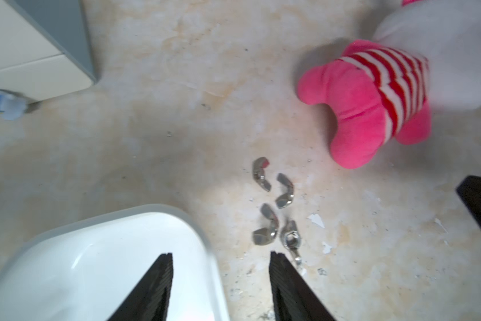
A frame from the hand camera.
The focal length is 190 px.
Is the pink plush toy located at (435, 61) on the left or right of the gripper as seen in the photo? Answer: Right.
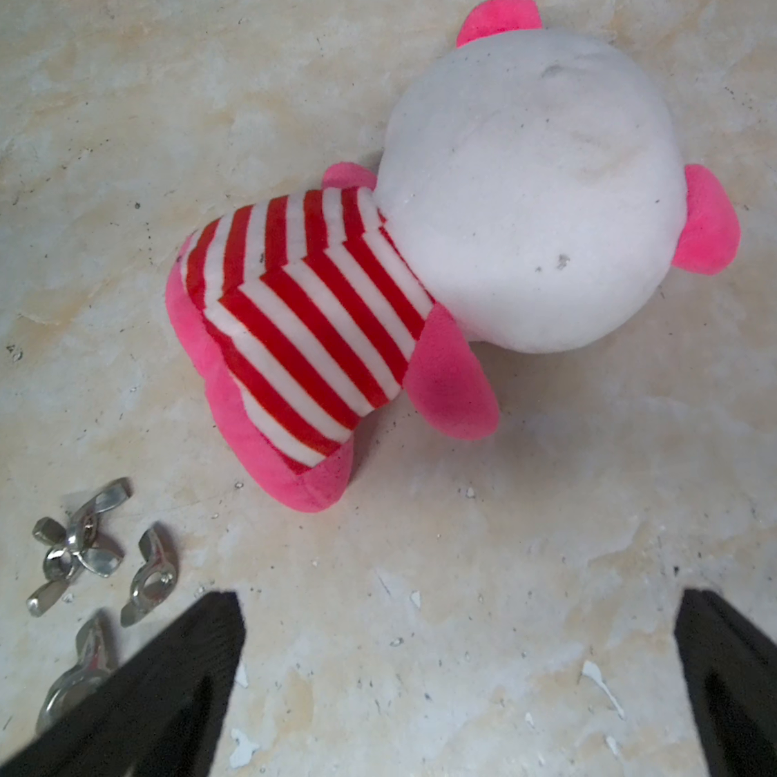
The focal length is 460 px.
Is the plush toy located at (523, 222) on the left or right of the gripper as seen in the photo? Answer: Right.
